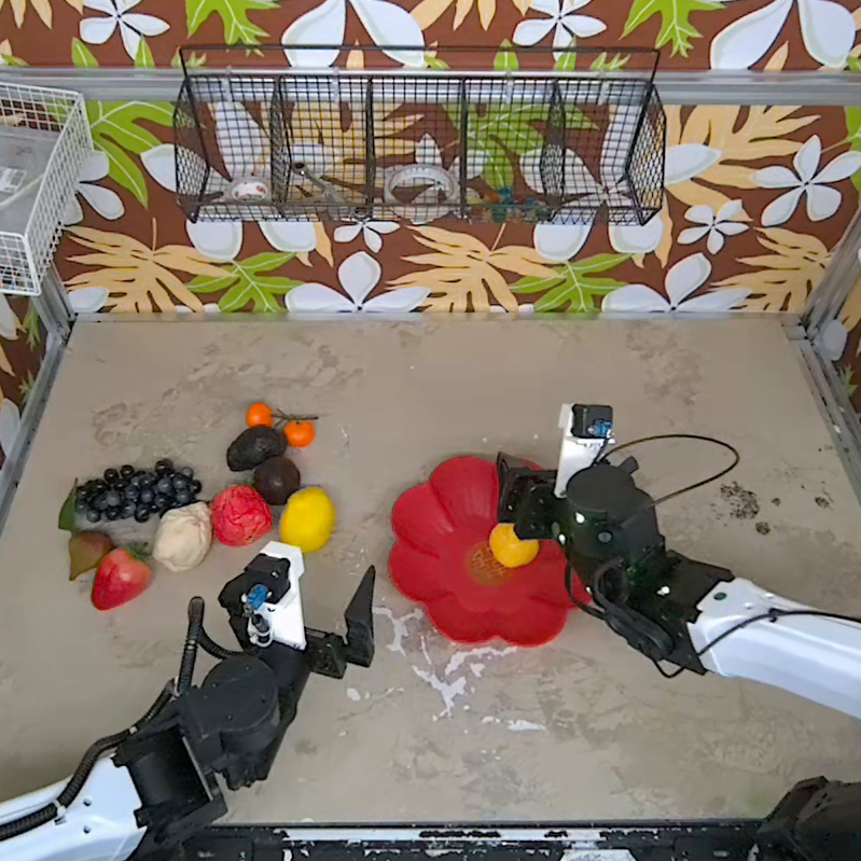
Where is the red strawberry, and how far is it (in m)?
(122, 575), 0.913 m
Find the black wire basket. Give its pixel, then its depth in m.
(579, 130), 0.981 m
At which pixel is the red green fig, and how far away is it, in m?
(87, 546), 0.935 m
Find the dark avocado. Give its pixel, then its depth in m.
(247, 447), 1.021 m
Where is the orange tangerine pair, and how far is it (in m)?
(300, 430), 1.058 m
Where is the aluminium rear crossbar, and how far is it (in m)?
(24, 81), 0.928 m
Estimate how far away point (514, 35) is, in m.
0.912
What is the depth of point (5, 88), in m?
0.911
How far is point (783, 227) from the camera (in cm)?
113.6
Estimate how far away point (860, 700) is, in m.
0.510
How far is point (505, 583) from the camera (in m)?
0.951
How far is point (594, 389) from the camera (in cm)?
113.3
